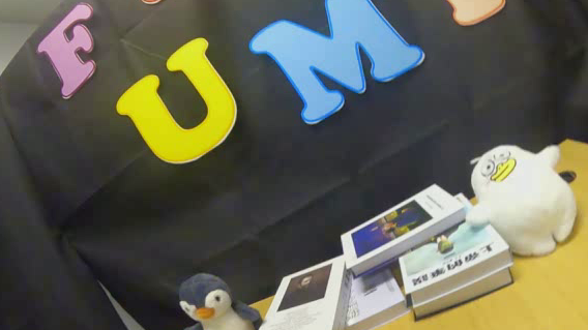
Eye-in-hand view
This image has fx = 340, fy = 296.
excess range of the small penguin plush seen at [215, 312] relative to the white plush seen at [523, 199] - 13.0 cm.
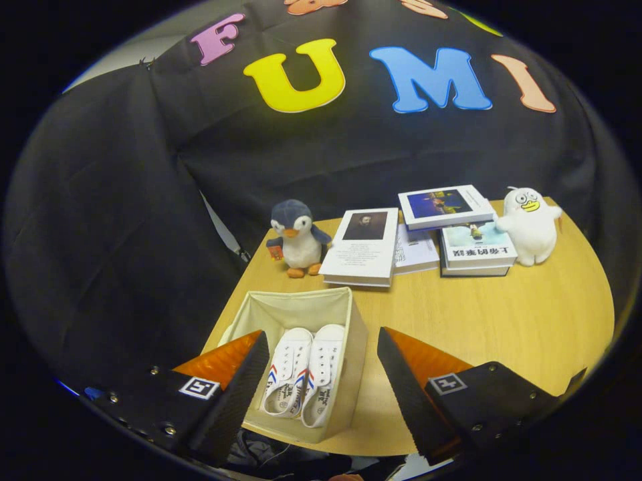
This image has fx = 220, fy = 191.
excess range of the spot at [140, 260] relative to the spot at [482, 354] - 38.2 cm.
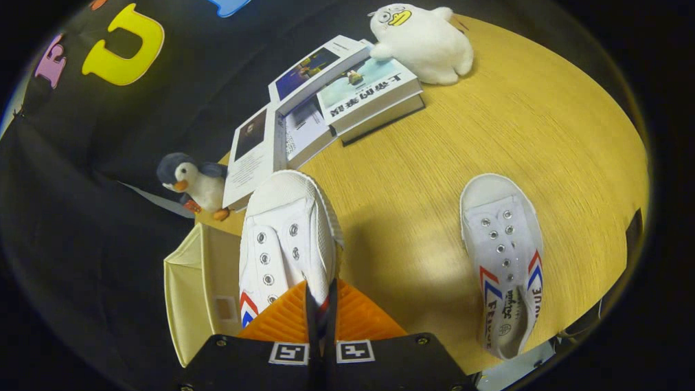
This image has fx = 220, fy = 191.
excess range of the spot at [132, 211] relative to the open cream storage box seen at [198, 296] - 37.3 cm.
